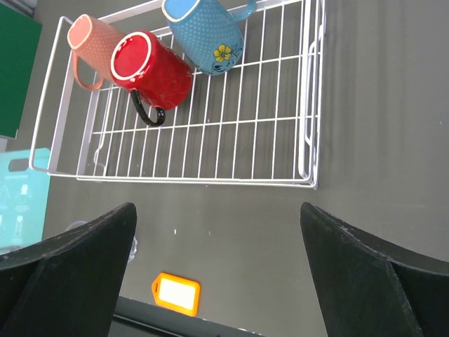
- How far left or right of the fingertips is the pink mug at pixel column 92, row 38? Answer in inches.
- Left by 7.2in
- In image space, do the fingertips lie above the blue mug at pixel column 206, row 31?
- No
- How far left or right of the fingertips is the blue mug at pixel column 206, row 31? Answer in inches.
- Left by 0.7in
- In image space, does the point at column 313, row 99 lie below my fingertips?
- No
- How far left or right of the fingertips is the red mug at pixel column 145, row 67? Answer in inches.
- Left by 3.8in
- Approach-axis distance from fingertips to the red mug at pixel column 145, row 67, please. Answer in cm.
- 24.7cm
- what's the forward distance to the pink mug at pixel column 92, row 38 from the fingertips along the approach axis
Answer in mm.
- 311mm
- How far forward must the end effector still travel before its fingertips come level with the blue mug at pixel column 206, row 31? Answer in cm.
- 26.2cm
